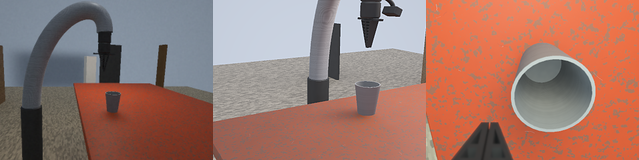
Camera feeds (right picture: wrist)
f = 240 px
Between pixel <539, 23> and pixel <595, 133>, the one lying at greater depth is pixel <595, 133>.
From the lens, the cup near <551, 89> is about 29.0 centimetres away.
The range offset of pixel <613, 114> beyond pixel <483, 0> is 7.1 centimetres.
